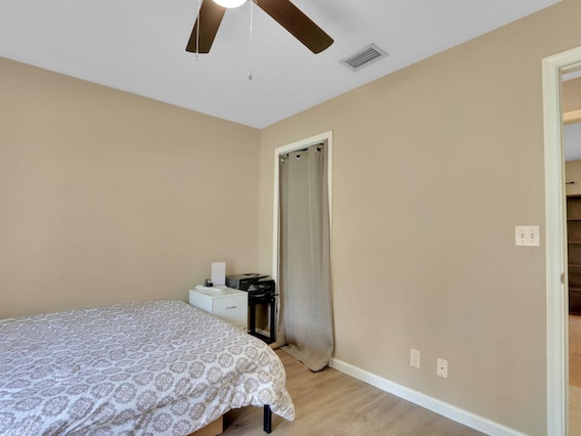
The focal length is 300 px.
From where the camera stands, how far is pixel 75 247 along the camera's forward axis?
2592 millimetres

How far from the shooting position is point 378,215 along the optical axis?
2489 millimetres

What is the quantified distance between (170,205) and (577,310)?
20.9 ft

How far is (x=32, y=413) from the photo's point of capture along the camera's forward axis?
1204 mm

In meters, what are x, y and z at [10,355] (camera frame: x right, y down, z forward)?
(-1.48, 0.73, 1.64)

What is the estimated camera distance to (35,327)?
210 centimetres

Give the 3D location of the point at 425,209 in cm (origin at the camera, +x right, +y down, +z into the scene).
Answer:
(98, -6, 219)

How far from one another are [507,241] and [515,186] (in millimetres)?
327

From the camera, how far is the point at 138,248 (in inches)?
115

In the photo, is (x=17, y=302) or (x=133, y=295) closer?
(x=17, y=302)

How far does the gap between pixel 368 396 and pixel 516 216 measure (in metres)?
1.64

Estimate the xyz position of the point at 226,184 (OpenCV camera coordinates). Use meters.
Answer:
(-0.74, -0.38, 3.53)

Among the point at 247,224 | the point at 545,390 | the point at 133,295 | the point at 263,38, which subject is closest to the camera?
the point at 545,390

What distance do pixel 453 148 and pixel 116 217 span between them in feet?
9.32

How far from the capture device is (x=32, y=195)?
2437 millimetres

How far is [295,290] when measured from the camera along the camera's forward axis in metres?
3.19

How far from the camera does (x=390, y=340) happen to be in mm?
2363

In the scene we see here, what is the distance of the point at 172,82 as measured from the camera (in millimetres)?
2679

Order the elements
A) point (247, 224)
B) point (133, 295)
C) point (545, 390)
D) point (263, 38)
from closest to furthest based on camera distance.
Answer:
point (545, 390) < point (263, 38) < point (133, 295) < point (247, 224)

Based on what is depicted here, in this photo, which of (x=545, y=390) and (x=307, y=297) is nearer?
(x=545, y=390)

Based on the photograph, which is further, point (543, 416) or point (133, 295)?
point (133, 295)

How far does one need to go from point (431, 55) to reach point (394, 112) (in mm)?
447

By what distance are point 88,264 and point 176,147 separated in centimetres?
136
